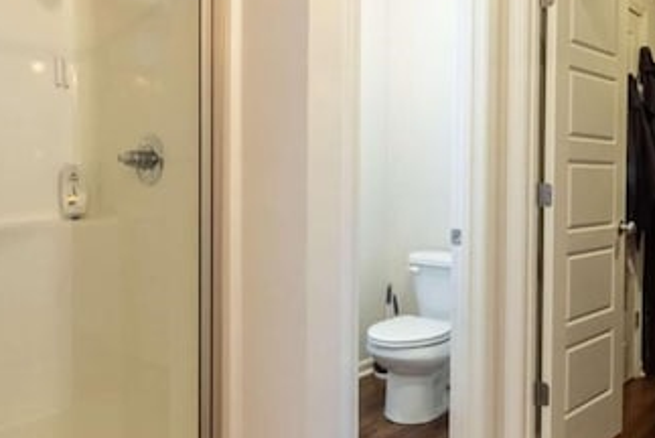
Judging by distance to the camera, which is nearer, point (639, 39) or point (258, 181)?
point (258, 181)

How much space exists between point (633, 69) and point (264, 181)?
2538mm

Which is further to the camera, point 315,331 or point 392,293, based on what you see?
point 392,293

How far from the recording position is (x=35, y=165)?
76.7 inches

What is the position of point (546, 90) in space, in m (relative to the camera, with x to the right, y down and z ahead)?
(0.78, -0.47, 2.25)

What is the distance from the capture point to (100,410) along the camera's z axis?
1985 mm

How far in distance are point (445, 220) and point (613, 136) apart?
0.97 metres

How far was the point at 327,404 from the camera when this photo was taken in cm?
161

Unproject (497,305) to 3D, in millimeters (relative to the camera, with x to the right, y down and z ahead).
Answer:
(597, 300, 2260)

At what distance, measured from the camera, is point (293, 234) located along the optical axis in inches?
61.4

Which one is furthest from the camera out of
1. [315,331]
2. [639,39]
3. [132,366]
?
[639,39]

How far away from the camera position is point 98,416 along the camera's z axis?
1.98 meters

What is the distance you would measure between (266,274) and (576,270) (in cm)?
137

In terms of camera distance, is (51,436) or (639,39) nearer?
(51,436)

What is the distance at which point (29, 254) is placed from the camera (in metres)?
1.94

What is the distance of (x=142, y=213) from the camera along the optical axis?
6.27ft

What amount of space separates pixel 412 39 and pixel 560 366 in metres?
1.95

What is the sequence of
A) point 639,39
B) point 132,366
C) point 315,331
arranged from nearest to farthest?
point 315,331
point 132,366
point 639,39

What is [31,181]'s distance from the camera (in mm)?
1941

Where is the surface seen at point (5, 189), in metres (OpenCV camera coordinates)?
(-1.03, -0.09, 1.88)

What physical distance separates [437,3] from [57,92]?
86.7 inches

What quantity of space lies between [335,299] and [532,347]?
3.30 feet

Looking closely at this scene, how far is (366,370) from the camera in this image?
3.48 m
